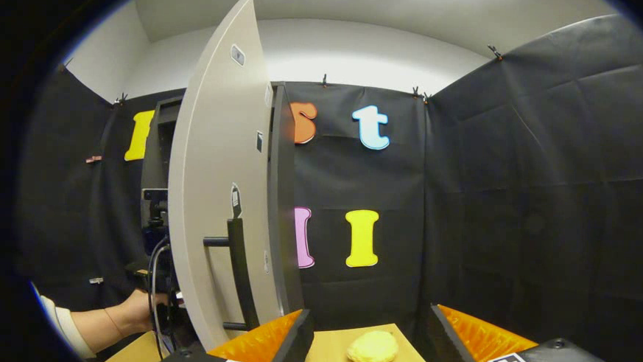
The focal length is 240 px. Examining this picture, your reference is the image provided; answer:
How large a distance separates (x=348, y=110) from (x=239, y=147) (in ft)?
2.841

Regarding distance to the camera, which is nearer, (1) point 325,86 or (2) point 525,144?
(2) point 525,144

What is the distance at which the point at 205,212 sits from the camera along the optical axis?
0.183 metres

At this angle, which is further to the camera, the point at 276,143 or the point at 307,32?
the point at 307,32

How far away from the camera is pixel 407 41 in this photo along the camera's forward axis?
1535mm

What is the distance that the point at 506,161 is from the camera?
566 mm

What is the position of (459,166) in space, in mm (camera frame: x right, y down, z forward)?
(526, -77, 799)

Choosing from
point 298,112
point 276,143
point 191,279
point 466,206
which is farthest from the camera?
point 298,112

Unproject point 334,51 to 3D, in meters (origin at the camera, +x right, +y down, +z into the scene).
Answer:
(0.038, -0.995, 1.385)

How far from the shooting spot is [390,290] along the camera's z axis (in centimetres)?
90.3

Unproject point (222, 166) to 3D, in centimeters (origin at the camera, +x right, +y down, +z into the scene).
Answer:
(-10.3, -1.8, 23.0)

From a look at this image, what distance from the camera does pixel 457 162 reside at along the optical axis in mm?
808

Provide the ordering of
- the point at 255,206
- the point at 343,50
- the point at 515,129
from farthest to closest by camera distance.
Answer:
1. the point at 343,50
2. the point at 515,129
3. the point at 255,206

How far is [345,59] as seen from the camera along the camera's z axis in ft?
4.465

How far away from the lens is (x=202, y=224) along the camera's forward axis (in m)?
0.174

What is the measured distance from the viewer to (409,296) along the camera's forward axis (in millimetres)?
900

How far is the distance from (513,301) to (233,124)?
811 mm

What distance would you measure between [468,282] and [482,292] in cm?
8.2

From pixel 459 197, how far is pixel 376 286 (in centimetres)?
55.1

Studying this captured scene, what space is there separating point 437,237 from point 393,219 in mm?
213

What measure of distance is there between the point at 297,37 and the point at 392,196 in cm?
140.4

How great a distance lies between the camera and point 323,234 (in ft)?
3.053

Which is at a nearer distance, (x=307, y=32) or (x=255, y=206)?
(x=255, y=206)
